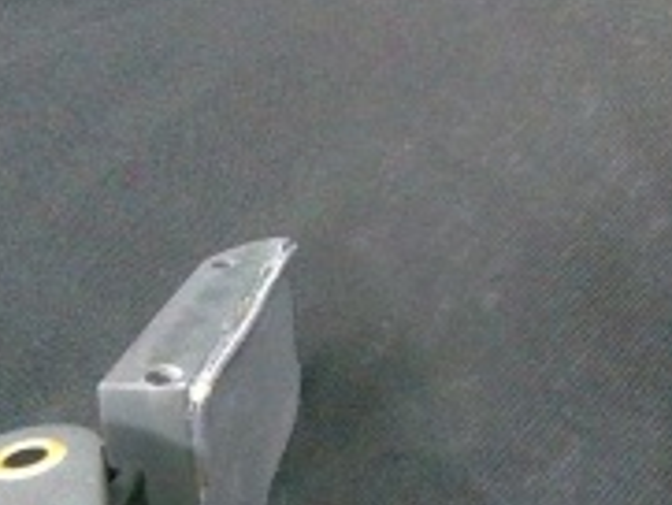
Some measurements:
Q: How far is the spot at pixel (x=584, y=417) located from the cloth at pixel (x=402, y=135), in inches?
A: about 2.9 in
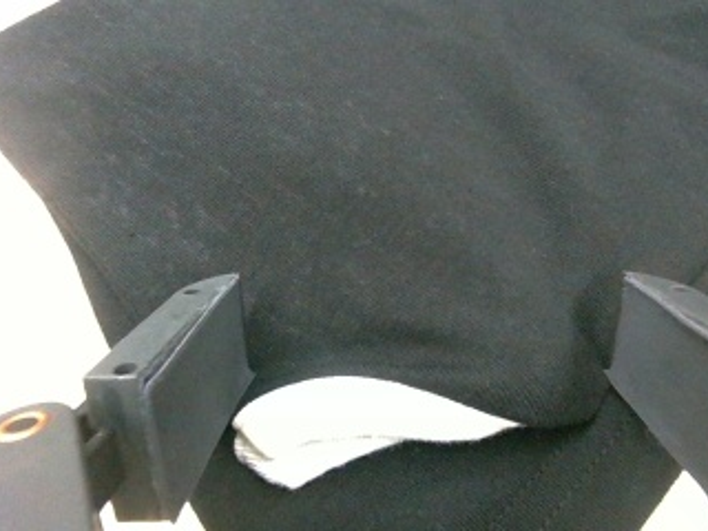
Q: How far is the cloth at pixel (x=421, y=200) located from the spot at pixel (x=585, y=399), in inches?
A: about 2.7 in
